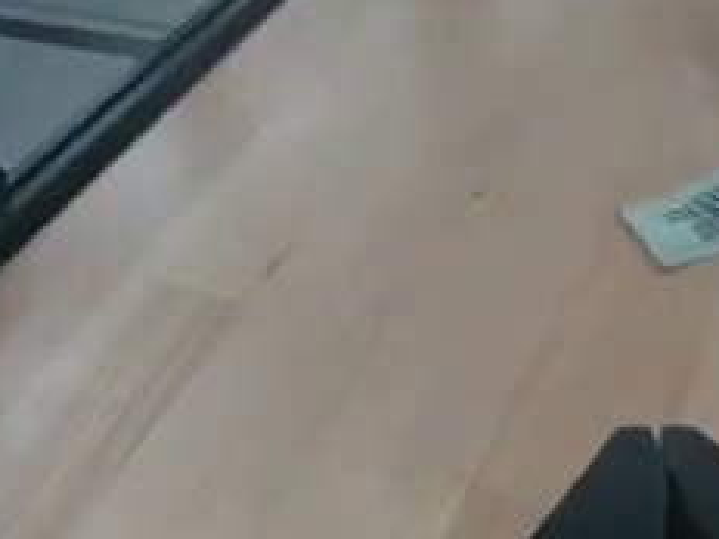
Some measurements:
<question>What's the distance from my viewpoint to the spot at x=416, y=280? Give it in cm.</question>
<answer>Around 32.8 cm.</answer>
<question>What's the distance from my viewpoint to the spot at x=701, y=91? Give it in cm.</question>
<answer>Around 38.3 cm.</answer>
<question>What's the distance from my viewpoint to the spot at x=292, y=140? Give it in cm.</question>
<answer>Around 40.1 cm.</answer>
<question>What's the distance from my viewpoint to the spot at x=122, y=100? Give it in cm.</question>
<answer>Around 43.8 cm.</answer>
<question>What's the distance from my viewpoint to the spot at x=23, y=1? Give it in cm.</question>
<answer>Around 261.6 cm.</answer>
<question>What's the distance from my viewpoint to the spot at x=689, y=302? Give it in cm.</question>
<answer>Around 29.8 cm.</answer>
